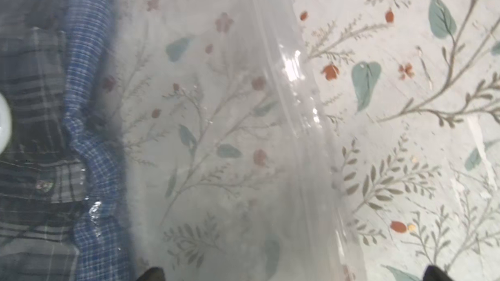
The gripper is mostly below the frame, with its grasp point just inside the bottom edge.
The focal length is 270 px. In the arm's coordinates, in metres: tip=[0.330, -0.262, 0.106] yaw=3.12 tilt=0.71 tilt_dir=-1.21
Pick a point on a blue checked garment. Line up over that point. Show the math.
Blue checked garment: pixel (90, 144)
Going straight down, the gripper lands at: (333, 231)
Offset right in the image ≈ -0.187 m
Offset up in the image ≈ 0.058 m
Image right, in the arm's axes = (cos(yaw), sin(yaw)) = (cos(3.12), sin(3.12)) = (-1.000, 0.022)
Image up, in the arm's axes = (-sin(yaw), cos(yaw)) = (-0.022, -1.000)
Move = offset right · image right + offset up · image up = -0.187 · (-1.000, 0.022) + 0.058 · (-0.022, -1.000) = (0.186, -0.062) m
New position = tip + move = (0.330, -0.262) + (0.186, -0.062) = (0.516, -0.324) m
Distance to move = √(0.186² + (-0.062)²) = 0.196 m
Already lined up (within 0.02 m)? 0.196 ≥ 0.02, so no
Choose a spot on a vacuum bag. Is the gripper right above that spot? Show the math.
Vacuum bag: pixel (230, 144)
Going straight down, the gripper lands at: (333, 231)
Offset right in the image ≈ -0.077 m
Offset up in the image ≈ 0.056 m
Image right, in the arm's axes = (cos(yaw), sin(yaw)) = (cos(3.12), sin(3.12)) = (-1.000, 0.022)
Image up, in the arm's axes = (-sin(yaw), cos(yaw)) = (-0.022, -1.000)
Move = offset right · image right + offset up · image up = -0.077 · (-1.000, 0.022) + 0.056 · (-0.022, -1.000) = (0.076, -0.058) m
New position = tip + move = (0.330, -0.262) + (0.076, -0.058) = (0.406, -0.320) m
Distance to move = √(0.076² + (-0.058)²) = 0.096 m
Lined up (within 0.02 m)? 0.096 ≥ 0.02, so no
